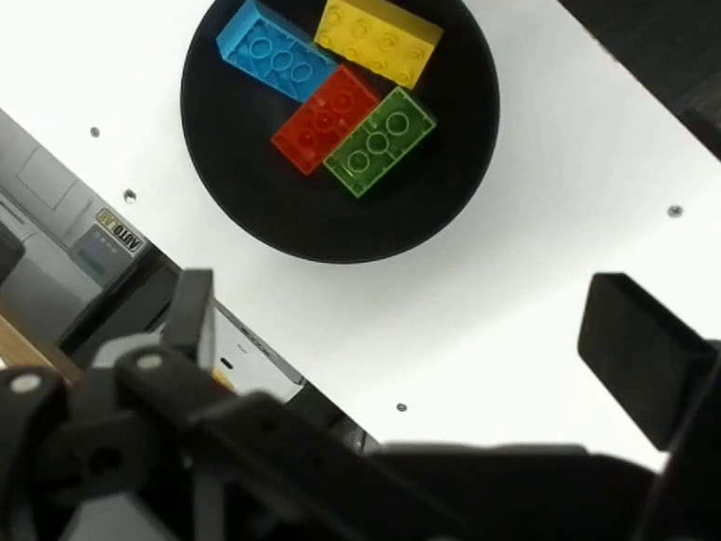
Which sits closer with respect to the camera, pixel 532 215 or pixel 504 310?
pixel 532 215

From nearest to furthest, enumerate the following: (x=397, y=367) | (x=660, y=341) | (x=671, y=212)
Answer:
(x=660, y=341) < (x=671, y=212) < (x=397, y=367)

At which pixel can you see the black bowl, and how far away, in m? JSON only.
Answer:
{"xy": [249, 198], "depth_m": 0.406}

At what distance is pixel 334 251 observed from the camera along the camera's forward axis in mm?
405

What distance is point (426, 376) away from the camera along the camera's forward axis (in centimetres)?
50.1

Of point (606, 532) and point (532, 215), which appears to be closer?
point (606, 532)

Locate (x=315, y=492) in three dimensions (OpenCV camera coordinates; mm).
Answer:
(-5, 26, 79)

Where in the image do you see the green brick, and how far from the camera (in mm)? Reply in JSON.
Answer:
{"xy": [381, 141], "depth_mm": 395}

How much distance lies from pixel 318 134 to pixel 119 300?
3.091ft

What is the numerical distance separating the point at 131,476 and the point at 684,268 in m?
0.398

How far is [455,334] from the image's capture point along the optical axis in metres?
0.482

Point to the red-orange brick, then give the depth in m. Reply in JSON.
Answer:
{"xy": [328, 116], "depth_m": 0.404}

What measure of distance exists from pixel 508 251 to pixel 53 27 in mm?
334

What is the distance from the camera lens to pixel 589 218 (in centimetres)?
43.1

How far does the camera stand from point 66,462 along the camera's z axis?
4.15 inches

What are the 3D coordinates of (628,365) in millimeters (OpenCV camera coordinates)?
(55, 19, 150)

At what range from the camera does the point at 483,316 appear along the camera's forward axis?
47.2cm

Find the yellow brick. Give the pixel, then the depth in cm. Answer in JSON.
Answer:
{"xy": [374, 36], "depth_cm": 36.1}

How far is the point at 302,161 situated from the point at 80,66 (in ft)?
0.559

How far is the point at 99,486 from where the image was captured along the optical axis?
4.33 inches

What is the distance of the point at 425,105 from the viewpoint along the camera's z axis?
15.98 inches

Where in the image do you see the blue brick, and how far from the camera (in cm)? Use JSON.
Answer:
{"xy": [272, 49], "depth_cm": 37.4}
